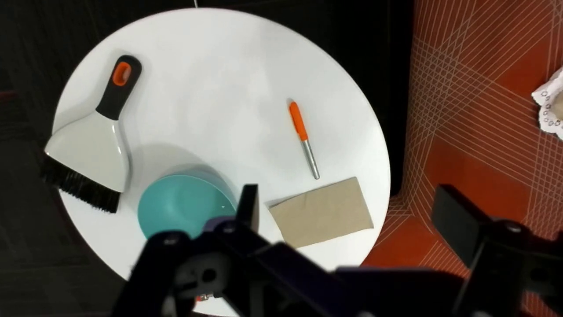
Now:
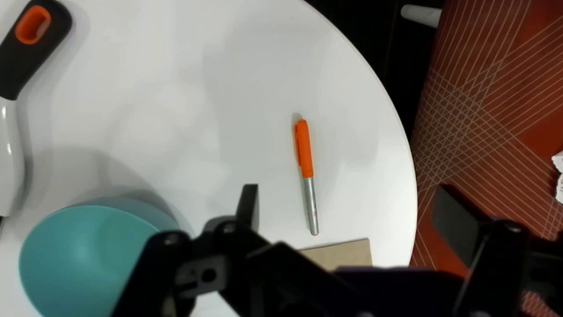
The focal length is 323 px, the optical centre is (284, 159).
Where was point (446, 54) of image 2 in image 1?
[423, 22]
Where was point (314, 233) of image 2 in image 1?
[316, 178]
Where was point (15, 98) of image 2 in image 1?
[117, 119]
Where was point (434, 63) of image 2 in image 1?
[415, 31]
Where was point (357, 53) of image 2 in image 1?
[321, 51]
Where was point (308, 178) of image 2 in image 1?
[305, 140]
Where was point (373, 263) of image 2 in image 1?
[364, 194]
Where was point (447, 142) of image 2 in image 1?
[435, 96]
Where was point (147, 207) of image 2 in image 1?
[204, 173]
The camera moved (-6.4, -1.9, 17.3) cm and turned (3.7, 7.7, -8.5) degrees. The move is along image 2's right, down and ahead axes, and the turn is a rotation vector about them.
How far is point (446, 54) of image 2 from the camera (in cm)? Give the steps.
In image 1: (423, 22)
Lens distortion: small
With the camera's turn undone = (423, 22) rotated by (-3.7, -7.7, 8.5) degrees = (387, 69)
Parallax in x = 387 − 446 = -59 px
Pixels from centre = 387 − 284 = 103 px
Depth = (focal length × move right − pixels from centre × move ahead) ÷ parallax = (323 × (-6.4) − 103 × 17.3) ÷ (-59) = (-2067.2 − 1781.9) ÷ (-59) = -3849.1 ÷ (-59) = 65.2 cm
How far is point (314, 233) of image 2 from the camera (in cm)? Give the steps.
In image 1: (316, 178)
Lens distortion: small
With the camera's turn undone = (316, 178) rotated by (-3.7, -7.7, 8.5) degrees = (268, 200)
Parallax in x = 268 − 314 = -46 px
Pixels from centre = 268 − 284 = -16 px
Depth = (focal length × move right − pixels from centre × move ahead) ÷ parallax = (323 × (-6.4) − (-16) × 17.3) ÷ (-46) = (-2067.2 − (-276.8)) ÷ (-46) = -1790.4 ÷ (-46) = 38.9 cm
